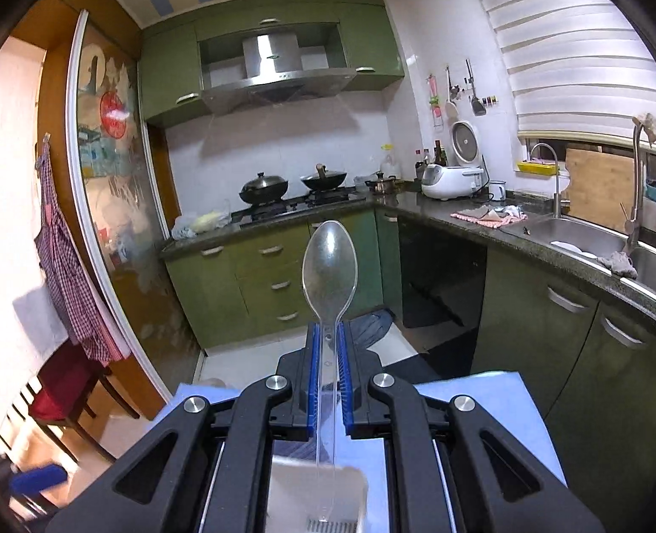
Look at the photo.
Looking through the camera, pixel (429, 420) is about 6.4 centimetres away.
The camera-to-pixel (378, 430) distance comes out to 6.3 centimetres.
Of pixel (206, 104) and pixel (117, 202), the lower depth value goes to pixel (117, 202).
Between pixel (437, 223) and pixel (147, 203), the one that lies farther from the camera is pixel (147, 203).
